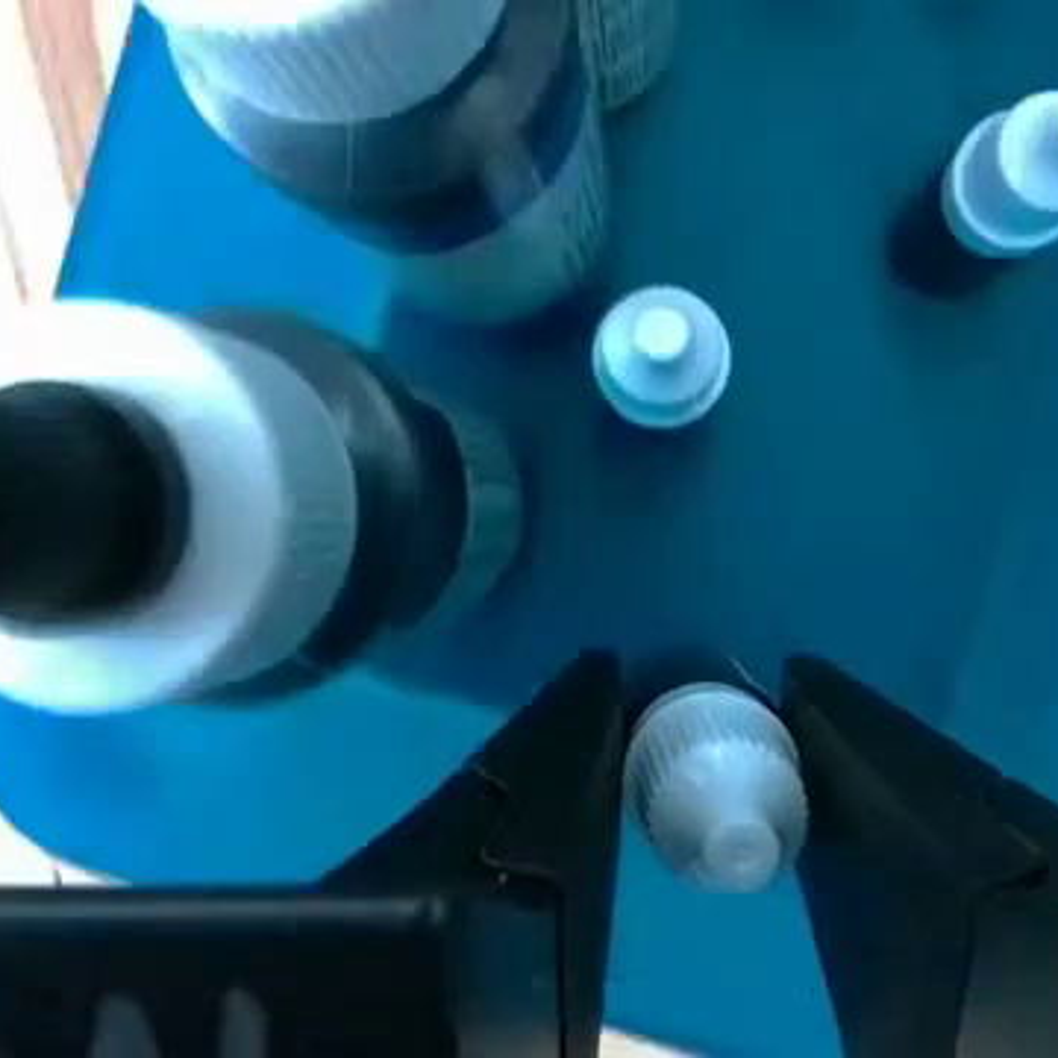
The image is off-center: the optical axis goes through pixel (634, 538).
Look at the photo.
> Hey, could you tell me where the white-capped bottle sits relative to the gripper camera? Give me x, y, z in cm, with the axes defined as x right, y down, z forward.
(0.7, 2.4, 8.8)
